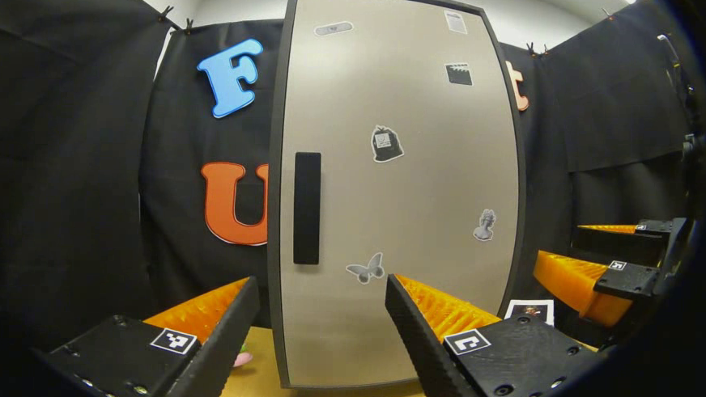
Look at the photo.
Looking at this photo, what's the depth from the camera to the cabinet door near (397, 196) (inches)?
12.8 inches

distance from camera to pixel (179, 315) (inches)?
3.4 inches

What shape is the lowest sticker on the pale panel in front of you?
a butterfly

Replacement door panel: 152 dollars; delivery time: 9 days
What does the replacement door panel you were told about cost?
152 dollars

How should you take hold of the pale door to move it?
grip its dark handle

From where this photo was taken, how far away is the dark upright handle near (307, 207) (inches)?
11.5 inches

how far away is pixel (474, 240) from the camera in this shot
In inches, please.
13.5 inches

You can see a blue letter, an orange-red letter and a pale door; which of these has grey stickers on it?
door

